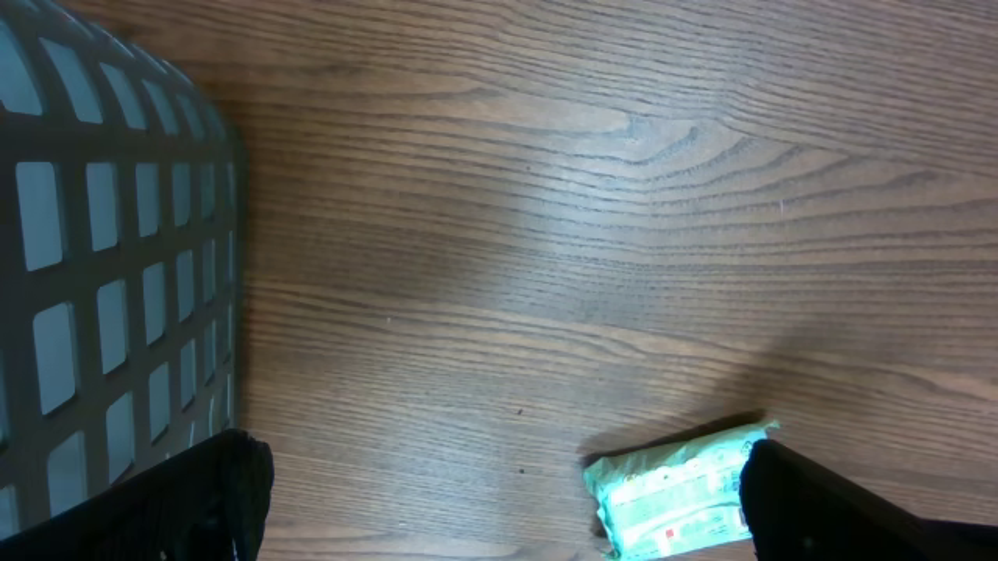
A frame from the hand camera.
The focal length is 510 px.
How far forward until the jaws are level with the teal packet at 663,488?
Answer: Approximately 144 millimetres.
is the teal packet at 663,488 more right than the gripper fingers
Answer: Yes.
